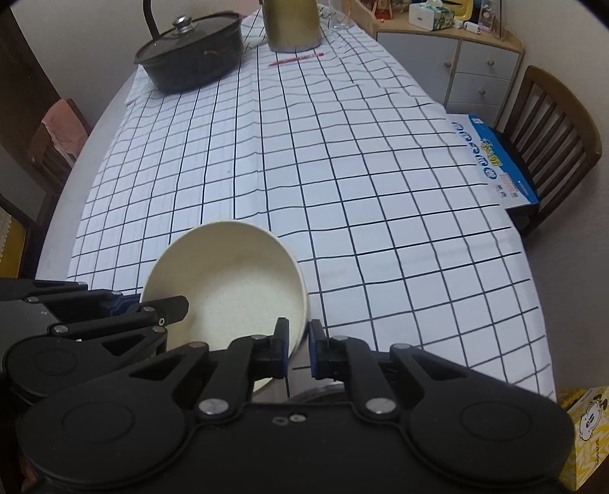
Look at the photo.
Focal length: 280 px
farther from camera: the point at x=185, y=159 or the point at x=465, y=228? The point at x=185, y=159
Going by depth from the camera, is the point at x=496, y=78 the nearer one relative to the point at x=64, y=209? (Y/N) N
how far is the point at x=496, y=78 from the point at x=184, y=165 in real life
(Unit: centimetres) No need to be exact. 107 centimeters
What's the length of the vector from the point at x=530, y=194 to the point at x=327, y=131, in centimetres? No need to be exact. 73 centimeters
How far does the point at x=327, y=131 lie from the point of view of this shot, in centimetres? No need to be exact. 41 centimeters
